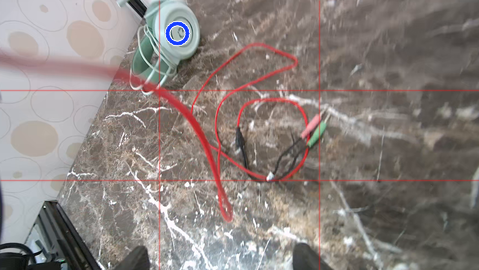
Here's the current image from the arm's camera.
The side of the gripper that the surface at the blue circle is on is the left.
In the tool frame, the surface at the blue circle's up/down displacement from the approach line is 11.3 centimetres up.
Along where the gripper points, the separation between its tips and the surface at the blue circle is 38.9 centimetres.
